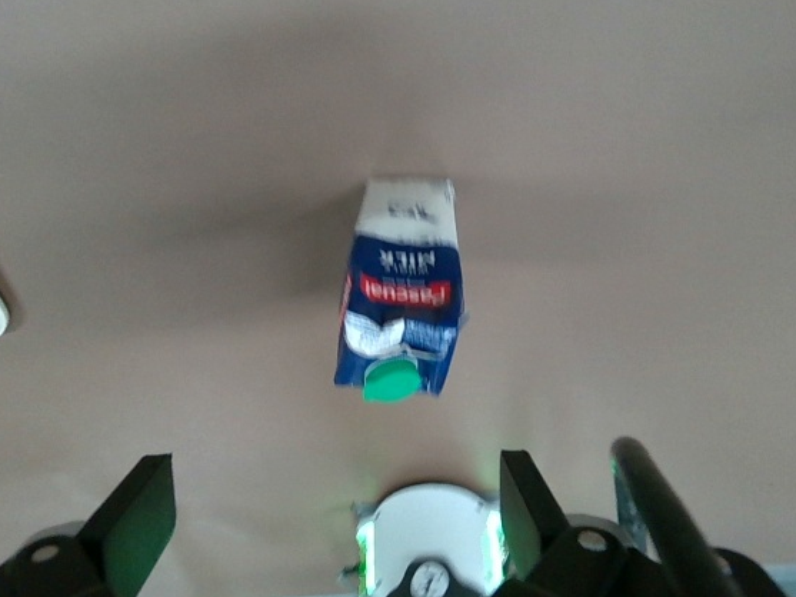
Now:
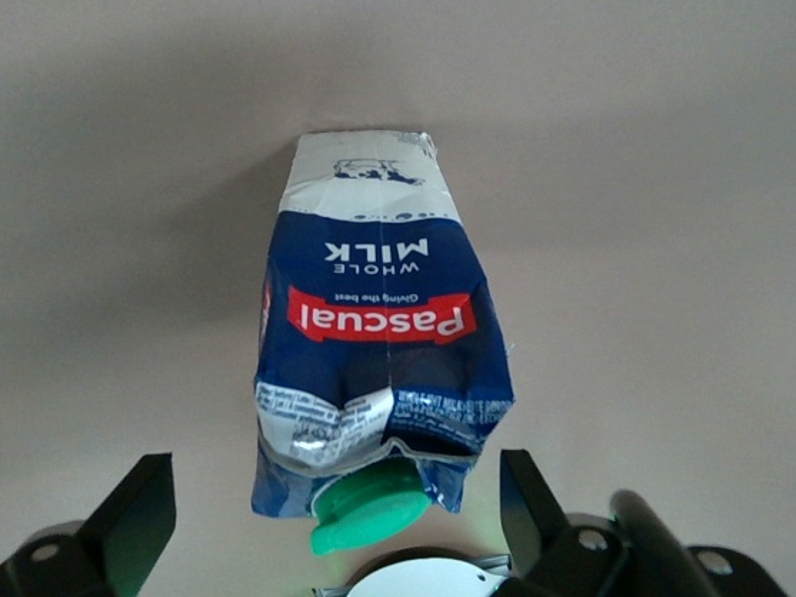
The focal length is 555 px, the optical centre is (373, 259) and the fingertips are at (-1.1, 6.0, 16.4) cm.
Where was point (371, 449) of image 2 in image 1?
[393, 347]
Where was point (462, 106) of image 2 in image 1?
[475, 165]
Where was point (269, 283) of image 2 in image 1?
[353, 270]
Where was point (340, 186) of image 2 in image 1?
[391, 217]
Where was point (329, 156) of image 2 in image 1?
[386, 196]
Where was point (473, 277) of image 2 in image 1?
[455, 276]
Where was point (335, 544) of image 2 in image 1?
[375, 396]
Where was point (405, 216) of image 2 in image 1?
[425, 242]
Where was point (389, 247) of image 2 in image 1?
[413, 255]
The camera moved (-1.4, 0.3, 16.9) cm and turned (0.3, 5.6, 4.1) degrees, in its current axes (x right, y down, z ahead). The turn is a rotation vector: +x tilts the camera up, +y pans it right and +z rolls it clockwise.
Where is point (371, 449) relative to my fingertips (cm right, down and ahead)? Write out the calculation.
Match in image 1: (393, 347)
Lens distortion: small
Without the rotation = (393, 347) rotated by (-0.3, -5.6, -4.1) degrees = (345, 350)
Disparity in y = 350 - 449 = -99 px
Pixels from centre = 350 - 259 = 91 px
Depth = (focal length · move down - pixels from centre · move ahead) / disparity = (555 · 0.3 - 91 · 16.9) / (-99) = (166.5 - 1537.9) / (-99) = -1371.4 / (-99) = 13.9 cm
Right of the camera = (x - centre x) · depth / focal length = (371 - 373) · 13.9 / 555 = -0.1 cm
Down from the camera = (y - centre y) · depth / focal length = (449 - 259) · 13.9 / 555 = 4.8 cm
From the fingertips = (right, down, depth) - fingertips = (-0.1, 4.8, 13.9) - (-1.1, 6.0, 16.4) = (1.0, -1.2, -2.5) cm
Would the fingertips close on that exact spot? maybe
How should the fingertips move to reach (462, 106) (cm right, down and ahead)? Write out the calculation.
Match in image 1: (475, 165)
Lens distortion: small
Without the rotation = (475, 165) rotated by (-0.3, -5.6, -4.1) degrees = (413, 164)
Disparity in y = 164 - 106 = 58 px
Pixels from centre = 164 - 259 = -95 px
Depth = (focal length · move down - pixels from centre · move ahead) / disparity = (555 · 0.3 - (-95) · 16.9) / 58 = (166.5 - (-1605.5)) / 58 = 1772 / 58 = 30.6 cm
Right of the camera = (x - centre x) · depth / focal length = (462 - 373) · 30.6 / 555 = 4.9 cm
Down from the camera = (y - centre y) · depth / focal length = (106 - 259) · 30.6 / 555 = -8.4 cm
From the fingertips = (right, down, depth) - fingertips = (4.9, -8.4, 30.6) - (-1.1, 6.0, 16.4) = (6.0, -14.4, 14.2) cm
Would the fingertips close on that exact spot? no
